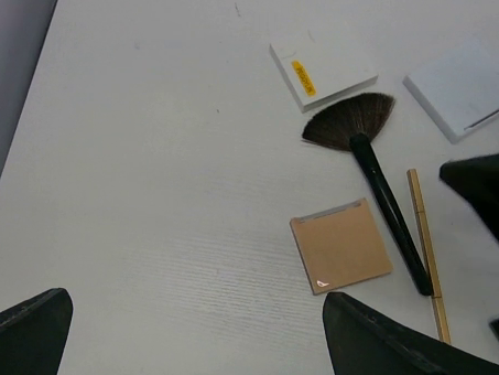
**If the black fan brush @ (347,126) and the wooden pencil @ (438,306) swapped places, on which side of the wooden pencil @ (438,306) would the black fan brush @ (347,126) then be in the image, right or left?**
Right

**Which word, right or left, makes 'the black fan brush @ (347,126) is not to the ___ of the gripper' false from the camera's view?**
Right

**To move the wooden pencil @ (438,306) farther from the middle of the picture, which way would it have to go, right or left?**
Right

